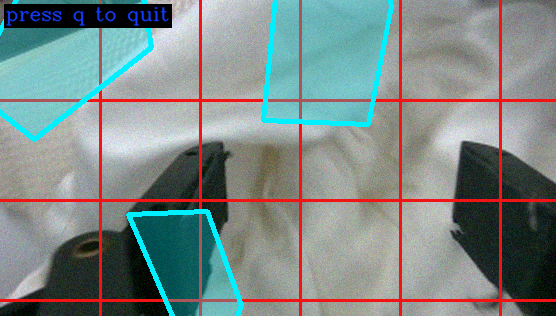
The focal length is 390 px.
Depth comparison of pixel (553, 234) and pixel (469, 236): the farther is pixel (469, 236).
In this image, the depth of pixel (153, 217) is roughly 7.0 centimeters.
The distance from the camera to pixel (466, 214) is 9.3 centimeters.
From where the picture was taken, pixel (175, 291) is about 7.1 centimeters away.
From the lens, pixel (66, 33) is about 167.2 centimeters away.
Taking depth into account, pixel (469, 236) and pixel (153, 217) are 7.3 centimeters apart.
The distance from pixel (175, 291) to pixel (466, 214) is 6.9 centimeters.
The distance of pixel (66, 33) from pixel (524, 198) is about 192.6 centimeters.
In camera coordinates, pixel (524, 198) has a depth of 7.1 centimeters.
